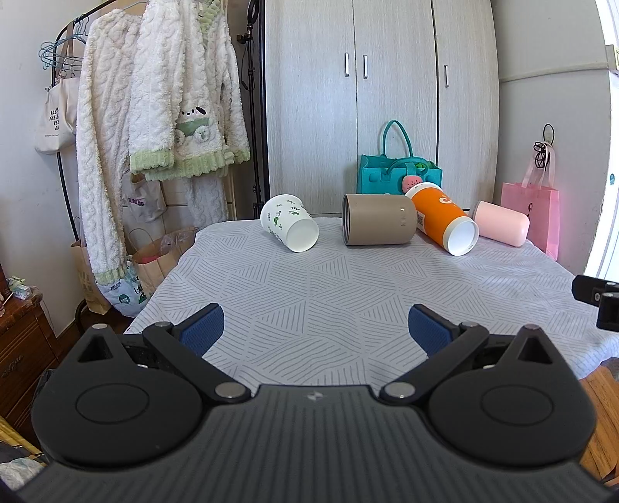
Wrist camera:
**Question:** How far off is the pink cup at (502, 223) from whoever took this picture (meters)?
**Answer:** 0.416

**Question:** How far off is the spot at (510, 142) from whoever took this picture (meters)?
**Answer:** 1.024

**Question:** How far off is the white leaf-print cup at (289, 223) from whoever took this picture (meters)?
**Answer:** 0.390

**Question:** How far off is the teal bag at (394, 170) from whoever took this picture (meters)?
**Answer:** 0.903

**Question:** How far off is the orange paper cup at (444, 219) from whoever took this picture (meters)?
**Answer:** 0.390

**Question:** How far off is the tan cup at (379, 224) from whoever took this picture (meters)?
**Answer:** 0.394

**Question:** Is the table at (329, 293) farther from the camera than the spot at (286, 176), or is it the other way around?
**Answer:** spot at (286, 176)

